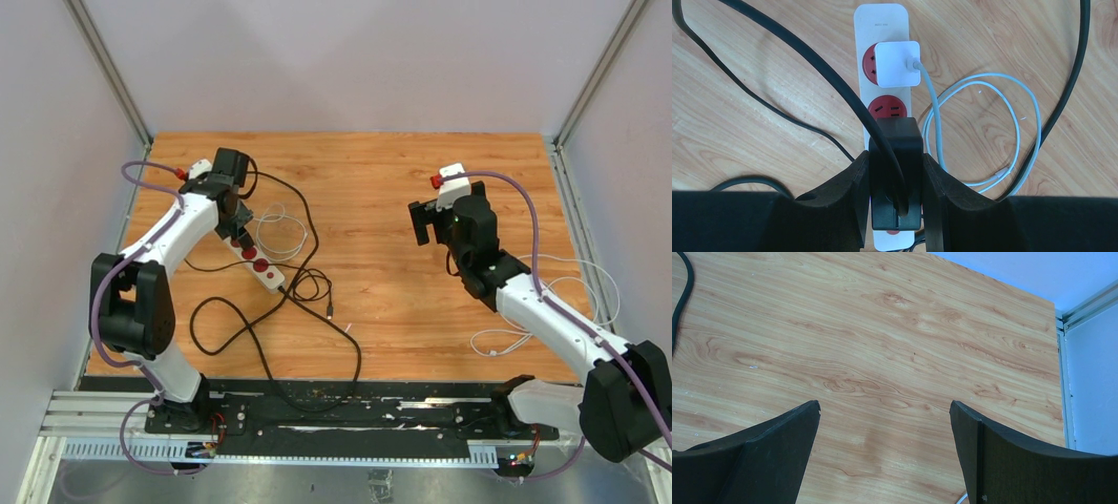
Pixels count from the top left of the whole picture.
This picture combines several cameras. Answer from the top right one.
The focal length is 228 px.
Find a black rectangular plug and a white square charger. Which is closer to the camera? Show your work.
Black rectangular plug: pixel (896, 139), depth ≈ 12.6 cm
White square charger: pixel (896, 64), depth ≈ 16.4 cm
Comparison: 12.6 < 16.4
Answer: black rectangular plug
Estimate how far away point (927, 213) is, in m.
0.111
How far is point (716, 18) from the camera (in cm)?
19.5
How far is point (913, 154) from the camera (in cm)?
12.5
